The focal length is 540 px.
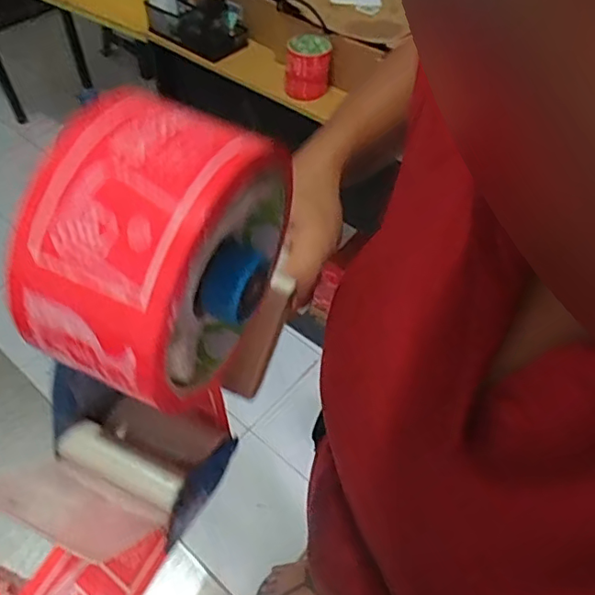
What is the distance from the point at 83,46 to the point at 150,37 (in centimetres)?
119.1

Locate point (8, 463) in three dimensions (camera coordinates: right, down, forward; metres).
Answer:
(-0.280, 0.161, 0.529)

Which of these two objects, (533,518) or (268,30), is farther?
(268,30)

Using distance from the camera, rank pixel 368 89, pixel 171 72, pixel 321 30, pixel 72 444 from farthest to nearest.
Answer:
1. pixel 171 72
2. pixel 321 30
3. pixel 368 89
4. pixel 72 444

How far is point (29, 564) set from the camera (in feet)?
1.561

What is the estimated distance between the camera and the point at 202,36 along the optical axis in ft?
3.639

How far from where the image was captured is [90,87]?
7.403ft

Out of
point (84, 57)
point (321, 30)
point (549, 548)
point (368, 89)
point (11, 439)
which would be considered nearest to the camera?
point (549, 548)

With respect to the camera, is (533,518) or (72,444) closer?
(533,518)

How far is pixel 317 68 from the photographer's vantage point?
978 millimetres

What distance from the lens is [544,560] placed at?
196mm

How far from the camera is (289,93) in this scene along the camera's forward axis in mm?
1007

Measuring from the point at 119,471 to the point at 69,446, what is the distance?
0.023 metres

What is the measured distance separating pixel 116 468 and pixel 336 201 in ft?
0.656

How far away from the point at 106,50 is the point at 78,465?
7.963 ft

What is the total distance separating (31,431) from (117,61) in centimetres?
220.5

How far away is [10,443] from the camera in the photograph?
541mm

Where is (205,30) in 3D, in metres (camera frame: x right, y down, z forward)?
(-0.187, -0.540, 1.102)

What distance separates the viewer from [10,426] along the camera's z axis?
548mm

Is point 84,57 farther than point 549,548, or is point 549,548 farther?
point 84,57

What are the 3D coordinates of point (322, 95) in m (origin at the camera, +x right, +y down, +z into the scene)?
(0.047, -0.375, 1.008)

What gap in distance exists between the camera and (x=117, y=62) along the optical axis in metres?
2.350
